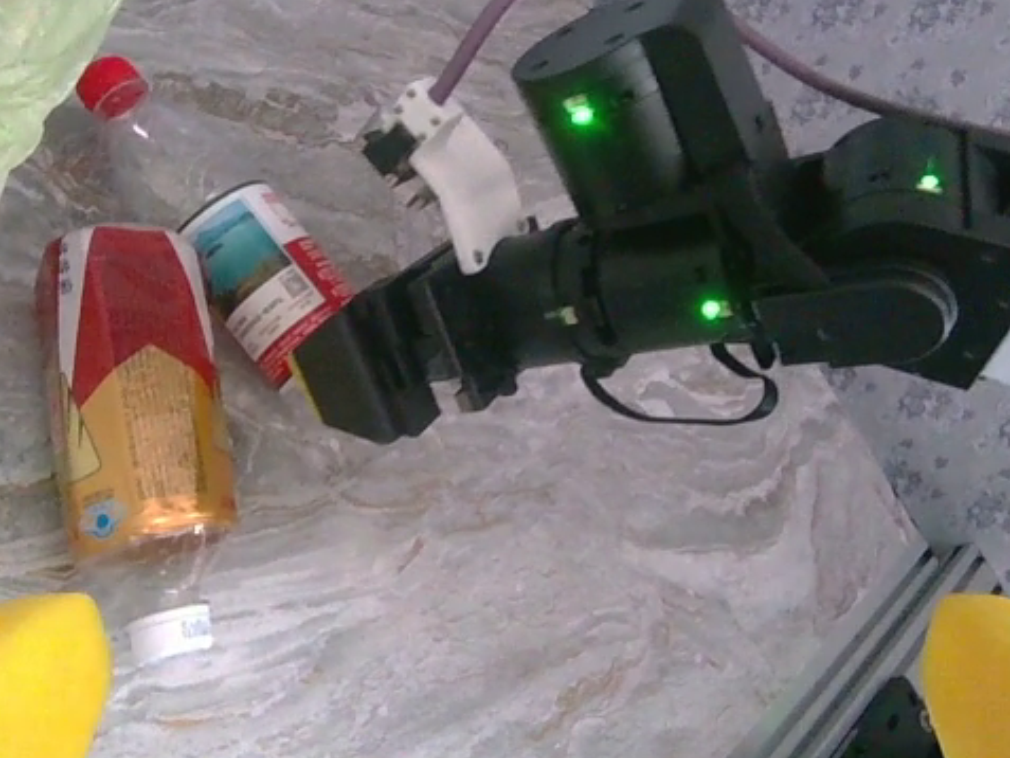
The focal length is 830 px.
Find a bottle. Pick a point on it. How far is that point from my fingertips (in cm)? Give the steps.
Where the fingertips would meet: at (513, 642), depth ≈ 9.3 cm
Bottle: at (121, 305), depth ≈ 34.7 cm
Forward = object depth - fingertip depth = 34.7 - 9.3 = 25.4 cm
Right of the fingertips ≈ -16.0 cm
Down from the fingertips ≈ -4.5 cm
Distance = √(forward² + right² + down²) = √(25.4² + (-16.0)² + (-4.5)²) = 30.4 cm
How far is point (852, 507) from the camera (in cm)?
68.7
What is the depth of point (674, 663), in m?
0.507
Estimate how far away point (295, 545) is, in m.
0.409
